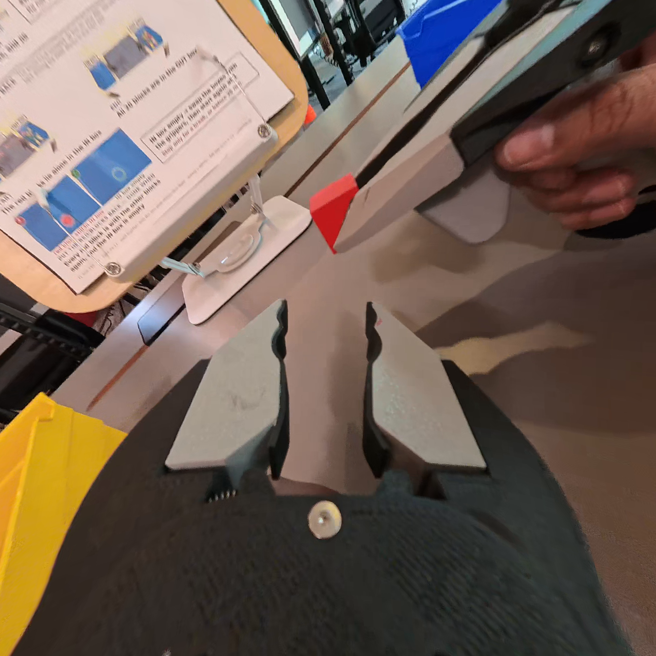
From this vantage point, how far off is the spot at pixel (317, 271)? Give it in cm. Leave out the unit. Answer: 30.1
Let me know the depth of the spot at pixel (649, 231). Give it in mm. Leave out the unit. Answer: 160
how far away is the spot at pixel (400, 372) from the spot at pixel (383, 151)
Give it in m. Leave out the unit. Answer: 0.113
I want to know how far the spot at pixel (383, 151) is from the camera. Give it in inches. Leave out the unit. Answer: 5.4
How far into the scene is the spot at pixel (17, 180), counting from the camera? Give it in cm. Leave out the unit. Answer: 24.1
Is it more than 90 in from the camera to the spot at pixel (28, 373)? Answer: no
